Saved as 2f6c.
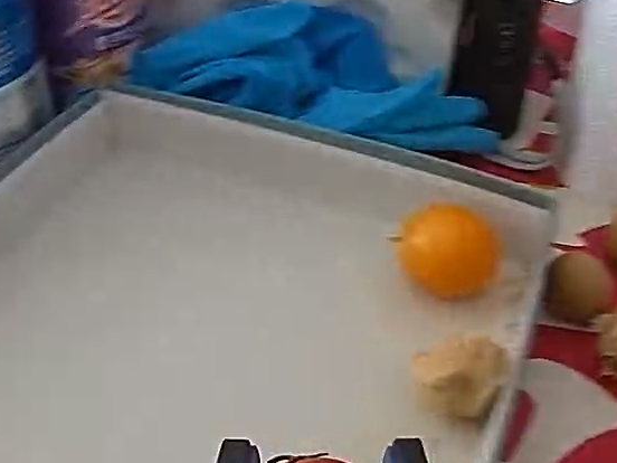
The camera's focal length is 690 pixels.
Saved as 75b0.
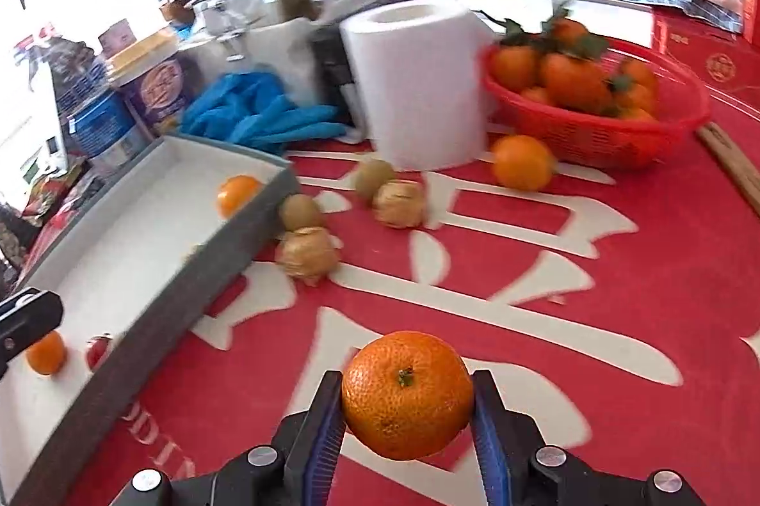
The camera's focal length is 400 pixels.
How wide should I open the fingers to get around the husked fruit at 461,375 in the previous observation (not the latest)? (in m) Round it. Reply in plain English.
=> In reality, the husked fruit at 461,375 in the previous observation (not the latest) is 0.03 m wide.
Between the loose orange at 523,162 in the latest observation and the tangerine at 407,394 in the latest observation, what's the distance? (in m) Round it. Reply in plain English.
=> As the crow flies, the loose orange at 523,162 in the latest observation to the tangerine at 407,394 in the latest observation is 0.16 m.
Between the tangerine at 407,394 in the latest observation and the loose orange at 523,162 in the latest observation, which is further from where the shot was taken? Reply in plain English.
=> When the loose orange at 523,162 in the latest observation and the tangerine at 407,394 in the latest observation are compared by camera distance, the farther is the loose orange.
